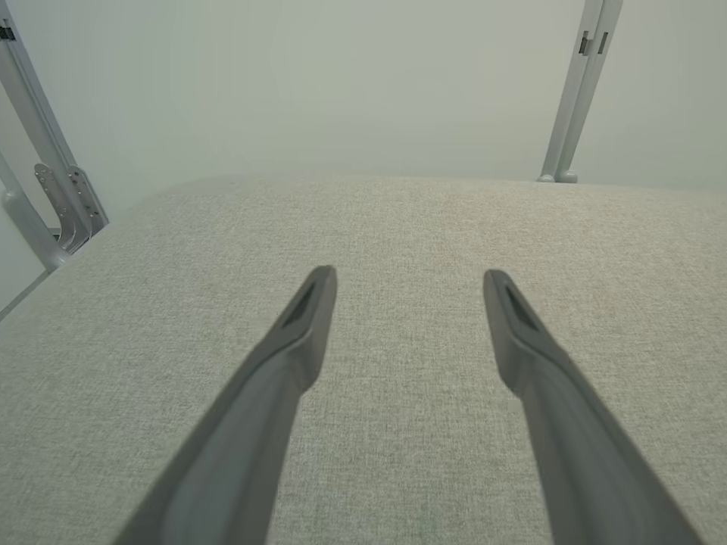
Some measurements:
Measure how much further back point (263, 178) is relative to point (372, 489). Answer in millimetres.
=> About 268 millimetres
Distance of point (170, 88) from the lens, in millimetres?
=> About 659 millimetres
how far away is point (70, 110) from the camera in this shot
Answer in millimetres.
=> About 696 millimetres
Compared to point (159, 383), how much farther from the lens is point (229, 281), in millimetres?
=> About 63 millimetres
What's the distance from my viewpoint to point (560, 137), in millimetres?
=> About 660 millimetres
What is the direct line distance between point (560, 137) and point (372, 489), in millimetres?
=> About 708 millimetres
